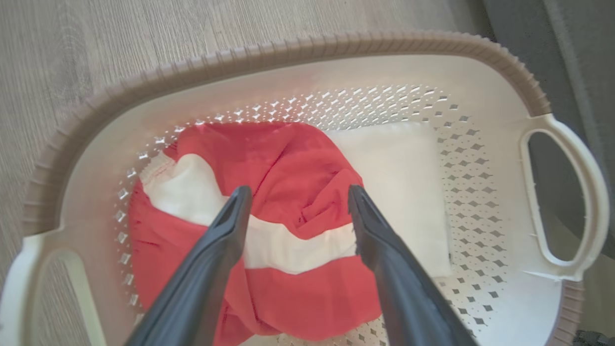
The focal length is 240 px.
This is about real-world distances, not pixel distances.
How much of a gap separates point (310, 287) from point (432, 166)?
16.0 cm

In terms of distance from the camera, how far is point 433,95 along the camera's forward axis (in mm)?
178

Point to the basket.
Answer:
[308,65]

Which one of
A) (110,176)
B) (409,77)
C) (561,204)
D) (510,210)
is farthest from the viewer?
(561,204)

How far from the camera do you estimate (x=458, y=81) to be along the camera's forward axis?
0.524 feet

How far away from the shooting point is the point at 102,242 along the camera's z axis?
0.425ft

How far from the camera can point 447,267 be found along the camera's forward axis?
0.250 m

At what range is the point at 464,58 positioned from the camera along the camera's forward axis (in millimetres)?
139

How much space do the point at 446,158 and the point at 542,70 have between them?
0.147 meters

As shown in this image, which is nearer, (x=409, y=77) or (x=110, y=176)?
(x=110, y=176)

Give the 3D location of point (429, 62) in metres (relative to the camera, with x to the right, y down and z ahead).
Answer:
(0.073, -0.067, 0.144)

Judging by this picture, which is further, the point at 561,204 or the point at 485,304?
the point at 561,204

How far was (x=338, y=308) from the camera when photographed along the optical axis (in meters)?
0.185

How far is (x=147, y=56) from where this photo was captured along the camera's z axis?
9.80 inches

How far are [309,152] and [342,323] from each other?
0.432 feet

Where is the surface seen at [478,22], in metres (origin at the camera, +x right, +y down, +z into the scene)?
(0.243, -0.213, 0.329)

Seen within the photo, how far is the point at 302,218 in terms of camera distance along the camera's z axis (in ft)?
0.619

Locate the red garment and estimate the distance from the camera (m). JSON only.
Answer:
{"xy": [292, 156], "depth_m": 0.190}

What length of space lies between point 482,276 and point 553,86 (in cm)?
20.4
